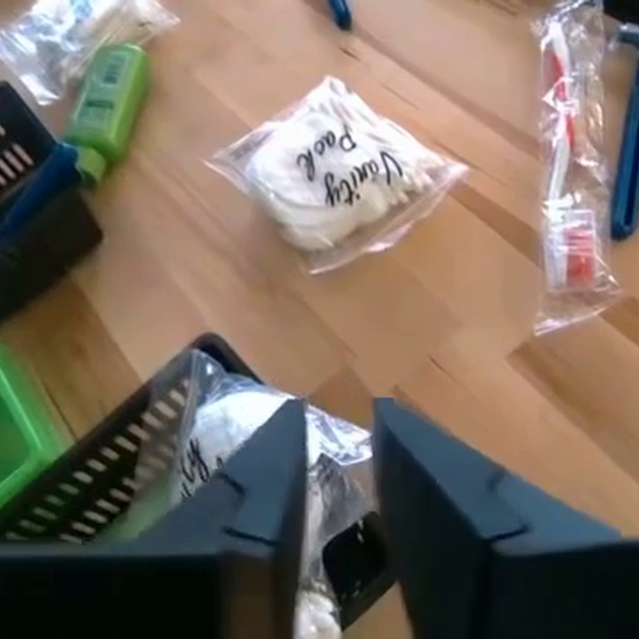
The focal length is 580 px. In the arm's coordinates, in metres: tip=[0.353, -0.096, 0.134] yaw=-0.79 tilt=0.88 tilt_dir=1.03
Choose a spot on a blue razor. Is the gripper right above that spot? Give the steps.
Blue razor: pixel (636, 107)
Where the gripper would land: (419, 523)
Error right in the image ≈ 0.121 m
Error up in the image ≈ 0.183 m
Image right, in the arm's axes = (cos(yaw), sin(yaw)) = (cos(-0.79), sin(-0.79)) = (0.704, -0.710)
Image up, in the arm's axes = (-sin(yaw), cos(yaw)) = (0.710, 0.704)
Move = error right × image right + error up × image up = 0.121 × (0.704, -0.710) + 0.183 × (0.710, 0.704) = (0.215, 0.043) m
Target = tip + move = (0.353, -0.096) + (0.215, 0.043) = (0.568, -0.053) m
Length of the move = √(0.215² + 0.043²) = 0.219 m
Lined up (within 0.02 m)? 0.219 ≥ 0.02, so no
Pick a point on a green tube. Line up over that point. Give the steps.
Green tube: pixel (107, 98)
Where the gripper would land: (419, 523)
Error right in the image ≈ -0.159 m
Error up in the image ≈ 0.245 m
Image right, in the arm's axes = (cos(yaw), sin(yaw)) = (cos(-0.79), sin(-0.79)) = (0.704, -0.710)
Image up, in the arm's axes = (-sin(yaw), cos(yaw)) = (0.710, 0.704)
Move = error right × image right + error up × image up = -0.159 × (0.704, -0.710) + 0.245 × (0.710, 0.704) = (0.062, 0.285) m
Target = tip + move = (0.353, -0.096) + (0.062, 0.285) = (0.415, 0.189) m
Length of the move = √(0.062² + 0.285²) = 0.292 m
Lined up already (within 0.02 m)? 0.292 ≥ 0.02, so no
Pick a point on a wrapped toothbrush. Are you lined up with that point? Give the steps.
Wrapped toothbrush: pixel (570, 160)
Where the gripper would land: (419, 523)
Error right in the image ≈ 0.085 m
Error up in the image ≈ 0.154 m
Image right, in the arm's axes = (cos(yaw), sin(yaw)) = (cos(-0.79), sin(-0.79)) = (0.704, -0.710)
Image up, in the arm's axes = (-sin(yaw), cos(yaw)) = (0.710, 0.704)
Move = error right × image right + error up × image up = 0.085 × (0.704, -0.710) + 0.154 × (0.710, 0.704) = (0.169, 0.048) m
Target = tip + move = (0.353, -0.096) + (0.169, 0.048) = (0.522, -0.048) m
Length of the move = √(0.169² + 0.048²) = 0.176 m
Lined up (within 0.02 m)? 0.176 ≥ 0.02, so no
